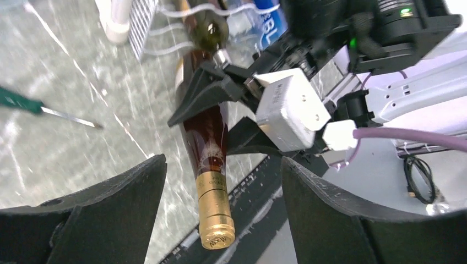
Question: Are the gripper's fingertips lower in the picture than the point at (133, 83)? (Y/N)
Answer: Y.

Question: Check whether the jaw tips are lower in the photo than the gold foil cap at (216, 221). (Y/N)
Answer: N.

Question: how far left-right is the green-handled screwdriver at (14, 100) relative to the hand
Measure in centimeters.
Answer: Left 27 cm.

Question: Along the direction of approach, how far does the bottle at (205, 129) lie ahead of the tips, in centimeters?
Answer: 9 cm.

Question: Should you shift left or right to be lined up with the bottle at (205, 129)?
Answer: Left.

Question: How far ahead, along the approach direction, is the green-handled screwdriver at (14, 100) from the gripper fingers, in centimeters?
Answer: 14 cm.

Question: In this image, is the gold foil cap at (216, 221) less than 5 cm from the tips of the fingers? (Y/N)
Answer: N.

